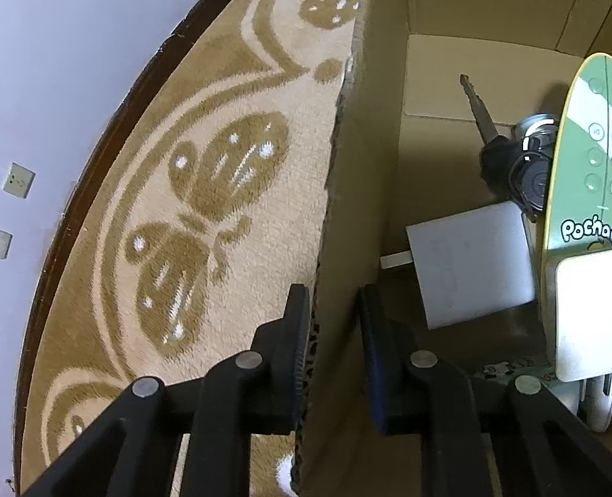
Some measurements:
<question>From where this photo was taken, how far away is the point at x=571, y=361? Tell me briefly.</question>
<answer>Roughly 9.4 centimetres from the viewpoint.</answer>
<question>How far back from the lens is the point at x=524, y=325? Tell me briefly.</question>
<answer>Estimated at 14.5 centimetres.</answer>
<question>Compute the depth of the point at x=187, y=414 in camera coordinates. Tell me briefly.</question>
<answer>Approximately 7.1 centimetres.</answer>
